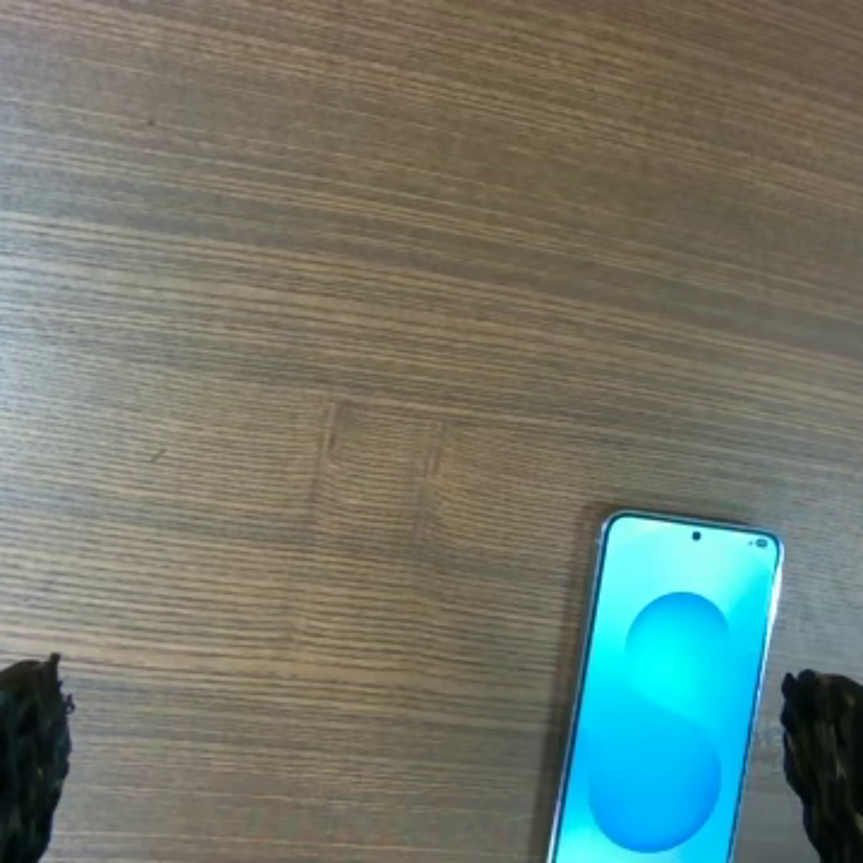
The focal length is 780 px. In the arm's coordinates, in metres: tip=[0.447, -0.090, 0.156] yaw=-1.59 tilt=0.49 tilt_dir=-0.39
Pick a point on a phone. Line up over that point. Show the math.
Phone: at (662, 696)
Spot straight below the gripper: (342, 532)
Offset right in the picture: about 0.114 m
Offset up in the picture: about -0.060 m
Picture right, in the arm's axes = (cos(yaw), sin(yaw)) = (cos(-1.59), sin(-1.59)) = (-0.019, -1.000)
Picture up, in the arm's axes = (-sin(yaw), cos(yaw)) = (1.000, -0.019)
Move = offset right * picture right + offset up * picture up = 0.114 * (-0.019, -1.000) + (-0.060) * (1.000, -0.019) = (-0.062, -0.113) m
Target = tip + move = (0.447, -0.090) + (-0.062, -0.113) = (0.385, -0.203) m
Length of the move = sqrt((-0.062)^2 + (-0.113)^2) = 0.129 m
Lined up before moving (within 0.02 m)? 0.129 >= 0.02, so no
